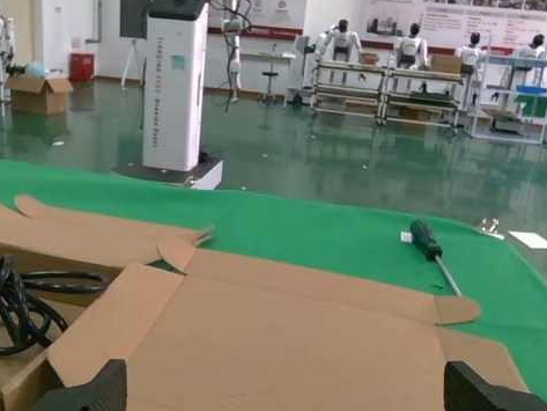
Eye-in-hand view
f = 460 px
[INFO] the surface at x=517, y=202 depth (from camera): 3.67 m
[INFO] the surface at x=123, y=41 camera distance: 6.84 m
[INFO] distance from the surface at x=123, y=41 to the surface at x=128, y=137: 3.28 m
[INFO] nearer of the surface at x=426, y=101 and the surface at x=128, y=137: the surface at x=128, y=137
